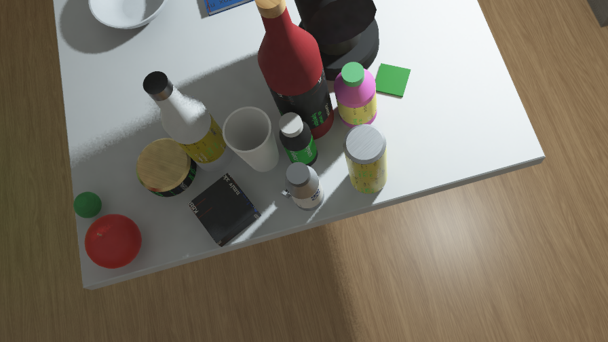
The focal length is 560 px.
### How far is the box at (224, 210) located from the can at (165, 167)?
111 mm

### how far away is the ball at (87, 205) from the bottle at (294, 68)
387 mm

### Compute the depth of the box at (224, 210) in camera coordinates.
802 mm

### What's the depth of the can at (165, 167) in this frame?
828 mm

